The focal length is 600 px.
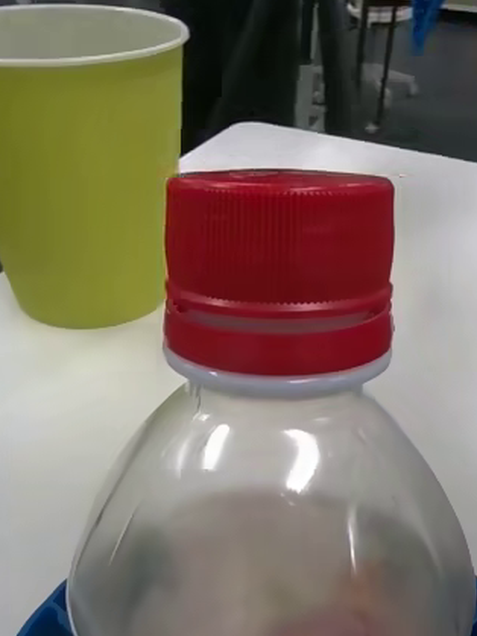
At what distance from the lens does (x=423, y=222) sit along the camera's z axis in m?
0.746

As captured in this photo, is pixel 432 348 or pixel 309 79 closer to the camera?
pixel 432 348

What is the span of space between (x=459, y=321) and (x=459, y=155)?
275.2cm

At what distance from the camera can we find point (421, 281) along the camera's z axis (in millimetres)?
630

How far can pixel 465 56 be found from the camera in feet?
15.267

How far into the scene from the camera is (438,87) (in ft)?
13.163

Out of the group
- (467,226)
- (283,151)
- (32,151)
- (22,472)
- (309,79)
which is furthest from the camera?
(309,79)

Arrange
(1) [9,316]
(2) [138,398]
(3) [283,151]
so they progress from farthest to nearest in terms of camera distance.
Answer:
(3) [283,151] > (1) [9,316] > (2) [138,398]

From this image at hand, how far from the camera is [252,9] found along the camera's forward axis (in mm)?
1385

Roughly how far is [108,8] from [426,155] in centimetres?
54.4

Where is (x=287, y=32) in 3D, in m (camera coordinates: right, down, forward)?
(0.119, -0.675, 1.475)

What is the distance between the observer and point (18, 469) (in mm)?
417

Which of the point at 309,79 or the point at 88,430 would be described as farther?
the point at 309,79

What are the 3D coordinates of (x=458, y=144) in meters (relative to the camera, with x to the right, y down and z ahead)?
(1.153, -0.905, 3.153)

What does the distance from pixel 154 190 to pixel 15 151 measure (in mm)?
112

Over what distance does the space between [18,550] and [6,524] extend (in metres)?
0.023

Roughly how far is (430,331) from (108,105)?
337mm

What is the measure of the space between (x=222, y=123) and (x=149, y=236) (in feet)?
3.400

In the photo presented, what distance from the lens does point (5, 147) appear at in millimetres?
446

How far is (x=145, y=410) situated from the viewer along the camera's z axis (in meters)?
0.467

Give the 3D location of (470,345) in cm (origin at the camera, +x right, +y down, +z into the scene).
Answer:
(21.3, 2.5, 53.8)

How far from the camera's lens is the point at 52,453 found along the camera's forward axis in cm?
43.1
